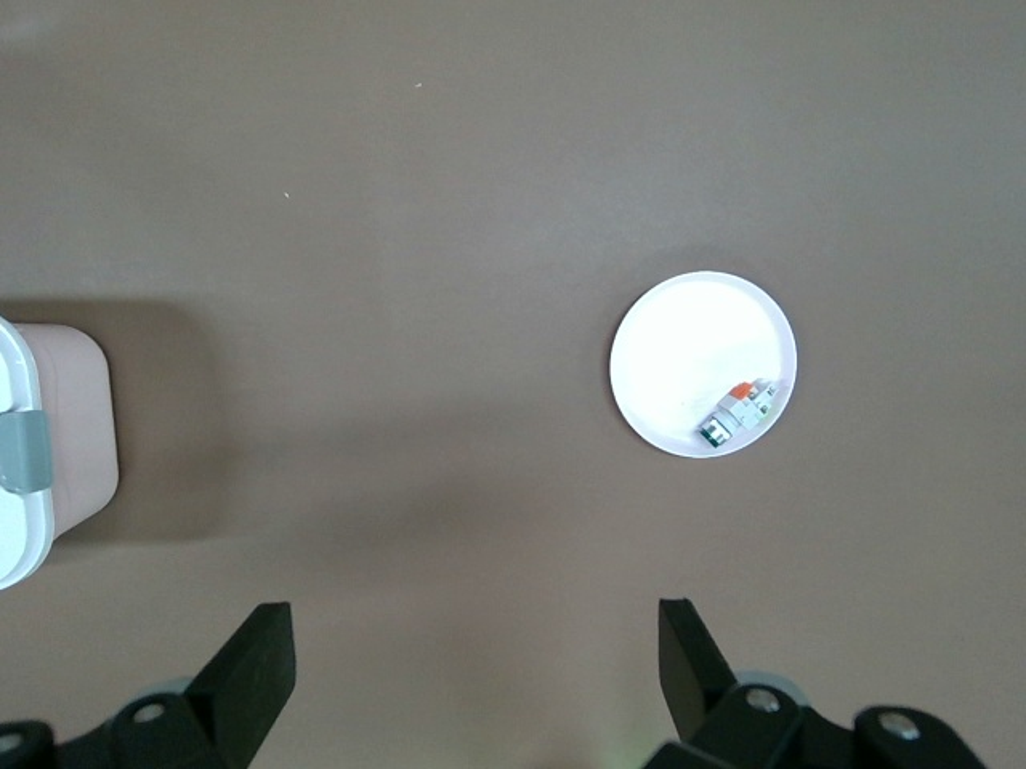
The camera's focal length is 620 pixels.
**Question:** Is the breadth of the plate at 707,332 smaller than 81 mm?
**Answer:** No

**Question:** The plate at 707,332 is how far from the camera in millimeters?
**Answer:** 615 mm

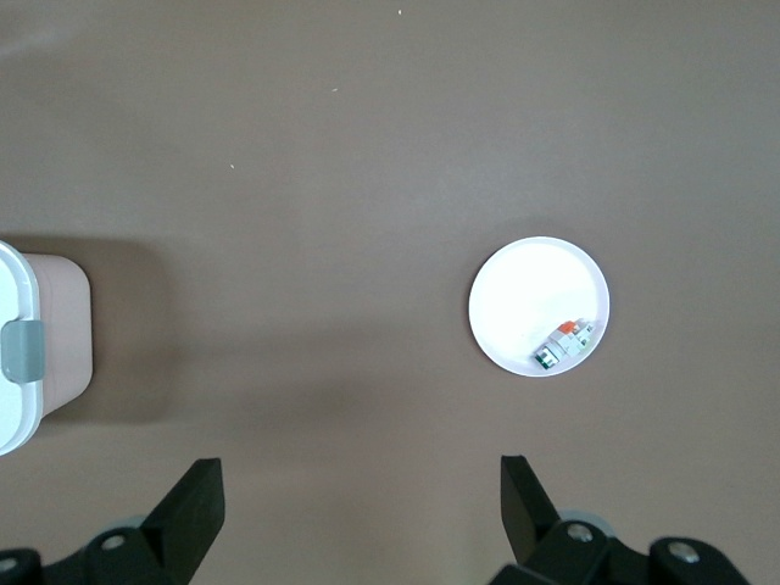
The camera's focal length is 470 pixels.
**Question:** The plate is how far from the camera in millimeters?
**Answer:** 622 mm

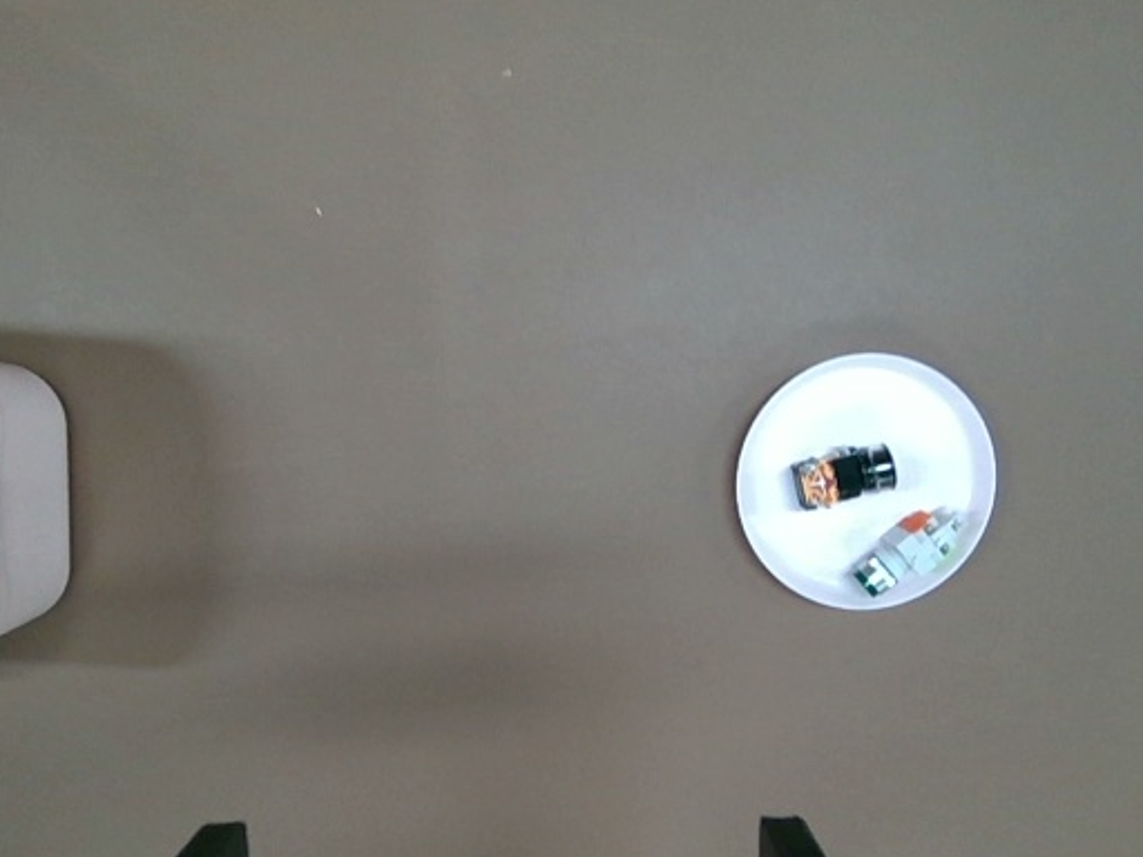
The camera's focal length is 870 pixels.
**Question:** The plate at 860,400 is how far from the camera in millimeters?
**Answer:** 620 mm

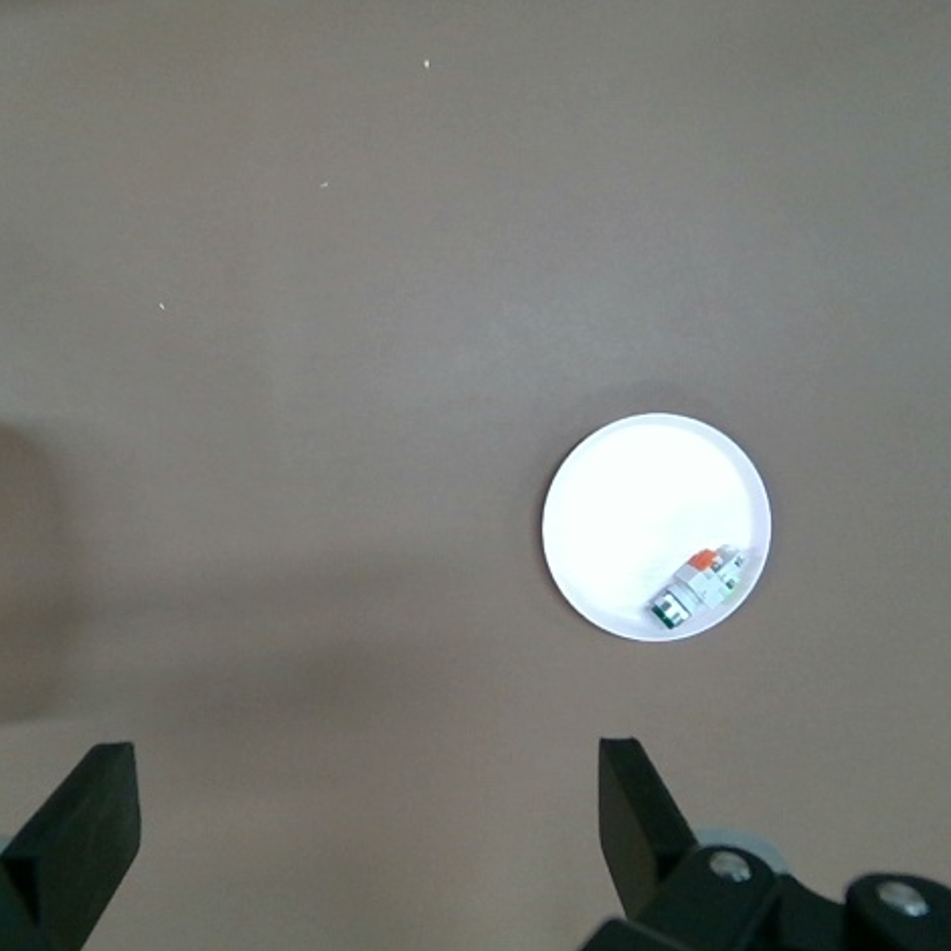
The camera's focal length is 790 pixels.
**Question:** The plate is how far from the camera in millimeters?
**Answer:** 639 mm

